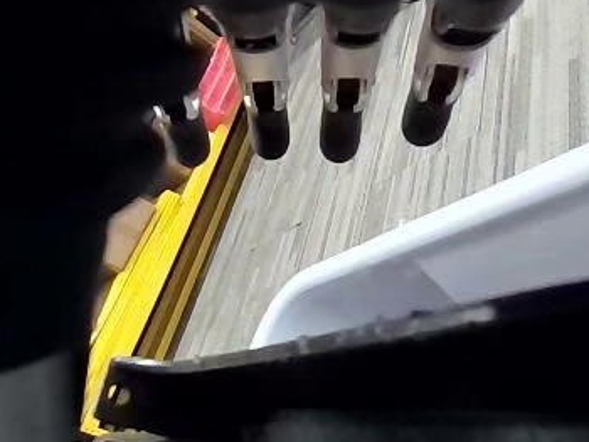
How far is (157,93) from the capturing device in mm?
70

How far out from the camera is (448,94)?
0.192 metres

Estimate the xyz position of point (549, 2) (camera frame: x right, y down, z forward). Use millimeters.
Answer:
(479, -413, 1053)

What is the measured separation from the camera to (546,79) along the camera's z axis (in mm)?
971

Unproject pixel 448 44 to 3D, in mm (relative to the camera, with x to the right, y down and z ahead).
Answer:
(34, -39, 122)

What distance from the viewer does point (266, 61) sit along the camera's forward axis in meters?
0.193

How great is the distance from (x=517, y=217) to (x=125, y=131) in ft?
0.858

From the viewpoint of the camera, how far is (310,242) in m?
1.360

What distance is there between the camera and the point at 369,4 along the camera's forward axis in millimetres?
93

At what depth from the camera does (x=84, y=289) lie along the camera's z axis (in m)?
0.078

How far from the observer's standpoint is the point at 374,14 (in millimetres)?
108

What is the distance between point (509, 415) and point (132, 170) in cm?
8.4

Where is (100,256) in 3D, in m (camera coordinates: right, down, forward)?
(-0.030, 0.005, 0.079)

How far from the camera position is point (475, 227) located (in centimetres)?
30.6

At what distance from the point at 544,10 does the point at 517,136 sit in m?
0.282

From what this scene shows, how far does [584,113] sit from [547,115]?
0.066 meters

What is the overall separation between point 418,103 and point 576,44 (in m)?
0.892
